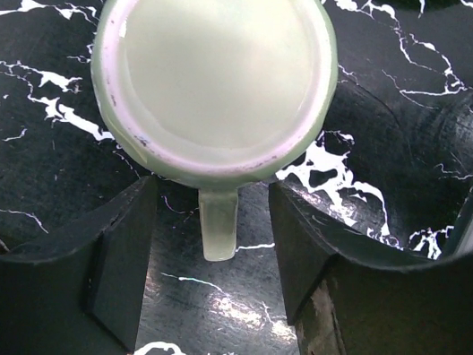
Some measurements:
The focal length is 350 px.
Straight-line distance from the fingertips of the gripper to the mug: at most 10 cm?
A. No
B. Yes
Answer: B.
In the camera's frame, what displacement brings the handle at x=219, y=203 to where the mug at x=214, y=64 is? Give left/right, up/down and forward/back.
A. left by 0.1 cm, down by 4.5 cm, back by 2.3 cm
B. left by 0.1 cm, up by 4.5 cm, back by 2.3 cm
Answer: B.
